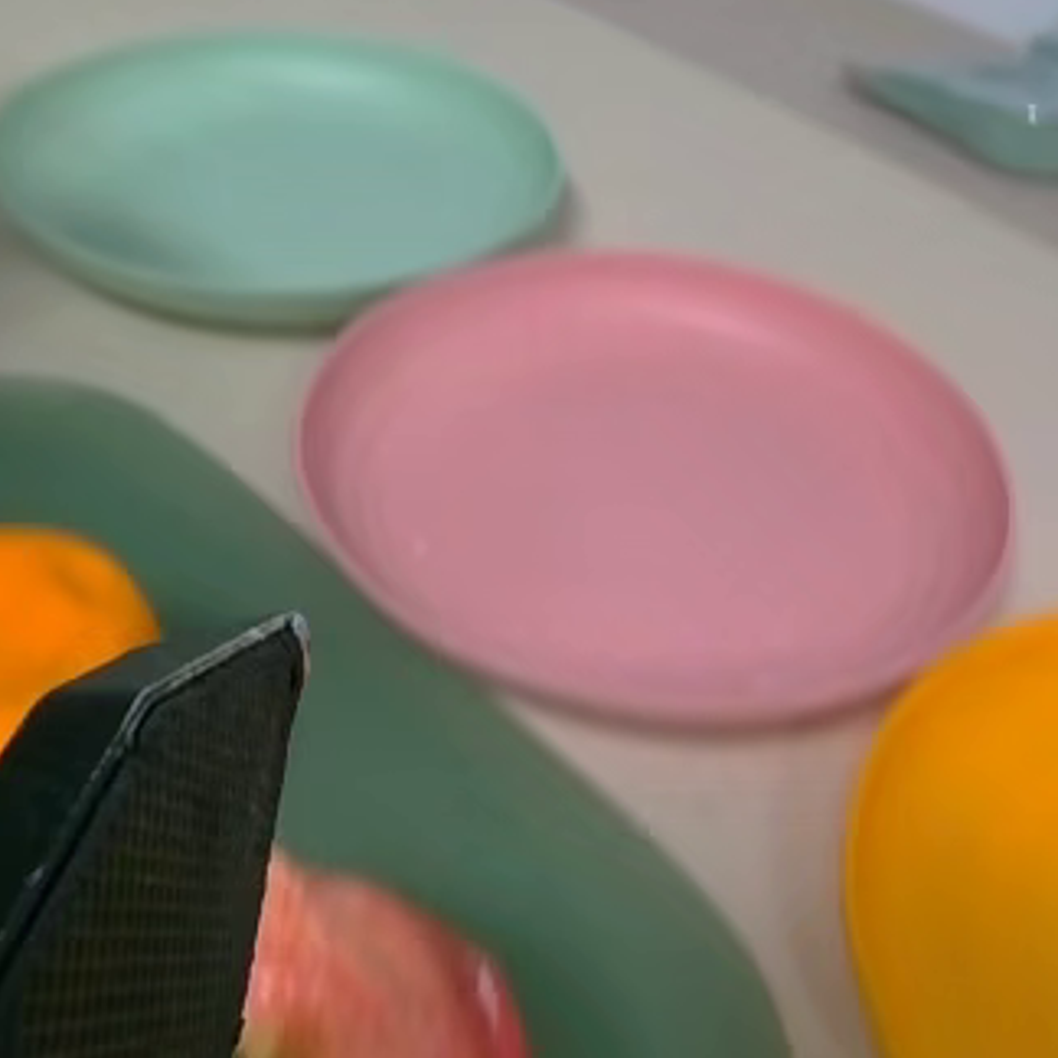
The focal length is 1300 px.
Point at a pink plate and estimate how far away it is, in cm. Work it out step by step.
Location: (654, 484)
Endpoints: (306, 417), (1004, 557)
Span in pixels = √((1004 - 306)² + (557 - 417)²) = 712 px
Actual span ≈ 19.5 cm
Depth = focal length × actual span / span in pixels = 1300 × 19.5 / 712 = 35.6 cm
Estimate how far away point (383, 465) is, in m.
0.360
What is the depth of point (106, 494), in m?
0.339
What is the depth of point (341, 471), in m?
0.354
